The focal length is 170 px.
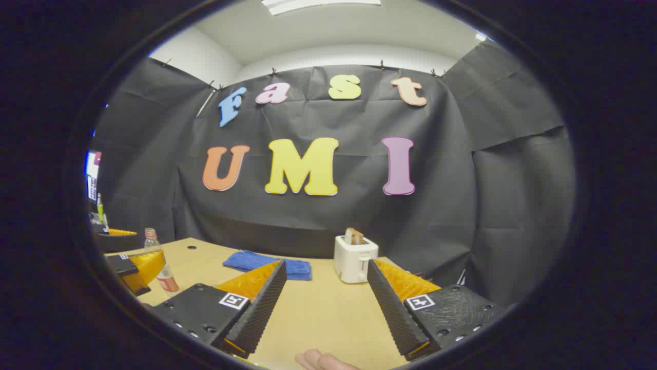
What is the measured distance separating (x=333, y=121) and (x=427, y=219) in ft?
2.404

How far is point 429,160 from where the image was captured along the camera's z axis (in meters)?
0.665

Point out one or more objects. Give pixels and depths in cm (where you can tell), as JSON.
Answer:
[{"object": "bottle", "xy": [168, 281]}, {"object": "toaster", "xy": [354, 257], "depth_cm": 48.9}]

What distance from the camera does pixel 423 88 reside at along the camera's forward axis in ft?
2.355

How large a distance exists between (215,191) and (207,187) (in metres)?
0.082

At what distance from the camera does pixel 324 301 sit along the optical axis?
0.378m

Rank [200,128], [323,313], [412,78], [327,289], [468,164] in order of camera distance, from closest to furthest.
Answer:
1. [323,313]
2. [327,289]
3. [468,164]
4. [412,78]
5. [200,128]

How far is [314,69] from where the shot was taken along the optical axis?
88.8 centimetres

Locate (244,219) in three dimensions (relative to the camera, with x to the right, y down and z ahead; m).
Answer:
(-0.439, 0.179, 0.747)

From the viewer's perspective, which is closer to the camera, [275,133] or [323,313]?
[323,313]

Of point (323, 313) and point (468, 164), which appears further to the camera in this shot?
point (468, 164)

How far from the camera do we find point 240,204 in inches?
30.10

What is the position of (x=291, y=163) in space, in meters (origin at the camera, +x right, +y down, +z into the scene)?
(-0.192, -0.144, 0.788)

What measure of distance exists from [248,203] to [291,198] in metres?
0.238

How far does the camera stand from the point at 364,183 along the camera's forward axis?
2.375ft

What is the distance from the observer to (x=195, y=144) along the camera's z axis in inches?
33.13

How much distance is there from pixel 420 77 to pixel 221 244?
174.1 cm

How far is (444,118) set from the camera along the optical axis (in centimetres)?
65.4
